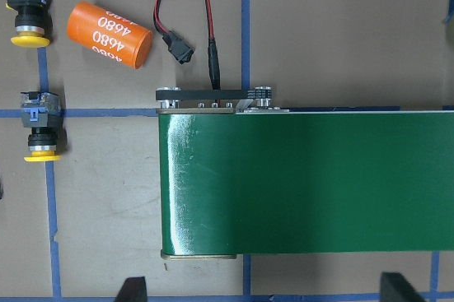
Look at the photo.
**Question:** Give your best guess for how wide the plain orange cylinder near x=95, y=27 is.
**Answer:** about 4.5 cm

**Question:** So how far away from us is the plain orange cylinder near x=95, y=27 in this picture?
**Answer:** about 40.2 cm

